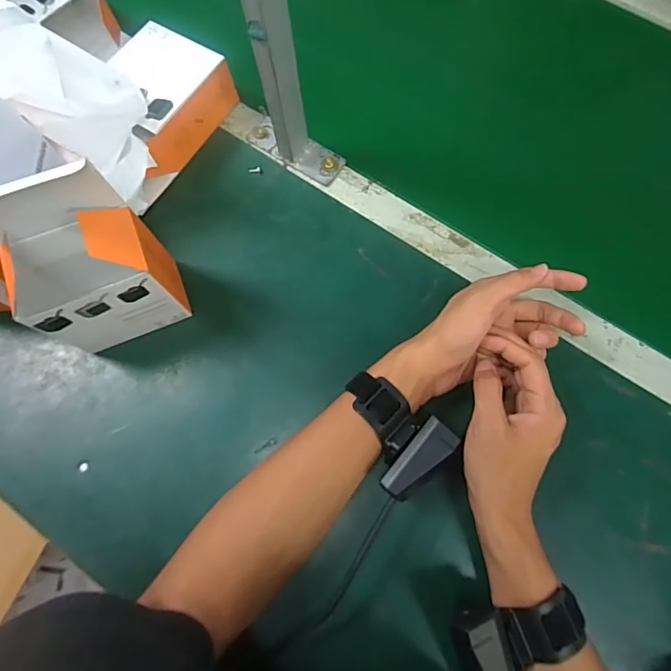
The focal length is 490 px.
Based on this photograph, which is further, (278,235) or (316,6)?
(316,6)

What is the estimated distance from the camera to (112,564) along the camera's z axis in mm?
412

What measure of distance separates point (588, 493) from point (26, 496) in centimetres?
47.2

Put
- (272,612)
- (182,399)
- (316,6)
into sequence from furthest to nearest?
(316,6) → (182,399) → (272,612)

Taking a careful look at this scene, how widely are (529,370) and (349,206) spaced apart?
0.786 ft

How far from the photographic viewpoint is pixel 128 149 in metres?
0.436

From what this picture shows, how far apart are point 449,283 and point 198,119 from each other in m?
0.305

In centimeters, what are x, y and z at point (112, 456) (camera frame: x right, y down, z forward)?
(-18.9, 10.1, 43.9)

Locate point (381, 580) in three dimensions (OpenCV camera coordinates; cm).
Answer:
(3.8, 19.4, 41.1)

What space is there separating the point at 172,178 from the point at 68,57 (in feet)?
0.449

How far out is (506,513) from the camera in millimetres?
361

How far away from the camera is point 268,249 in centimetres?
48.4

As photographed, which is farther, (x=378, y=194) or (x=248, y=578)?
(x=378, y=194)

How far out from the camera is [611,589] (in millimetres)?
406

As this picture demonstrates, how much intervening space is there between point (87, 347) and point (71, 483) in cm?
11.4

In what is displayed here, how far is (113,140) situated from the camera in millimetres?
436

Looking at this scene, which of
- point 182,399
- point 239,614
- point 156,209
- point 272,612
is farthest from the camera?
point 156,209

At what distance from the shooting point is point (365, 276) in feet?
1.553

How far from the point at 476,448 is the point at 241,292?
0.826 ft

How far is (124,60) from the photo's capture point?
46.7 centimetres

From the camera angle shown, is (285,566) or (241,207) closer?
(285,566)

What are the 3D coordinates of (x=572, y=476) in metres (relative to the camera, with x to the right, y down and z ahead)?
(0.208, 0.122, 0.431)

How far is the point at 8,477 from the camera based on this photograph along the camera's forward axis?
0.432 m
